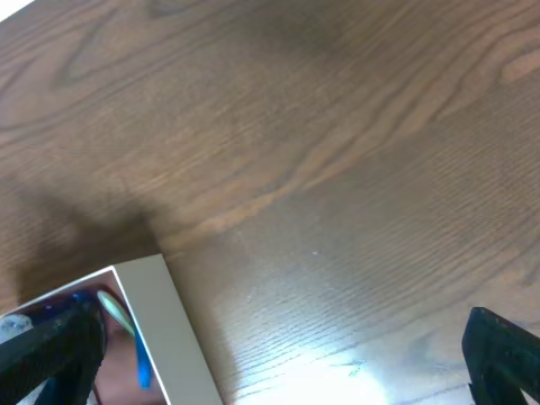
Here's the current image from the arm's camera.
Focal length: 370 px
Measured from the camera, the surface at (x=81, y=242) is 417 mm away.
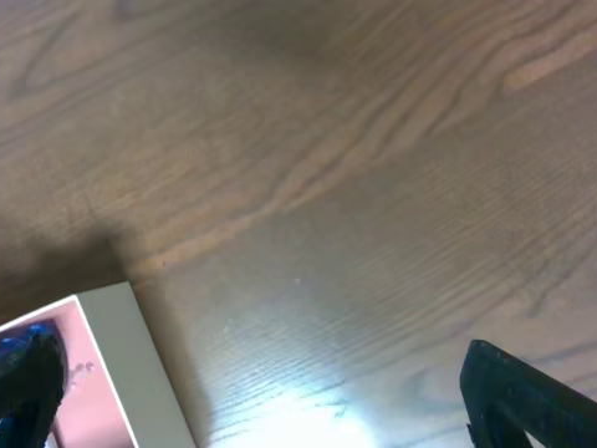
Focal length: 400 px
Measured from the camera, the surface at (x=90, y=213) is 387 mm away.
